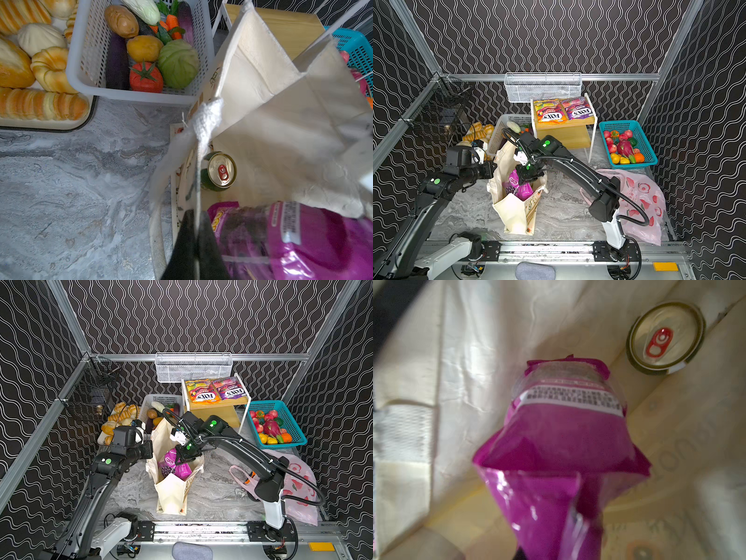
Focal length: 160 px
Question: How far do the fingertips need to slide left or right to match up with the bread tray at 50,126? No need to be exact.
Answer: 28 centimeters to the left

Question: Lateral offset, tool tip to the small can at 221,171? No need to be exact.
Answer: 4 centimeters to the right

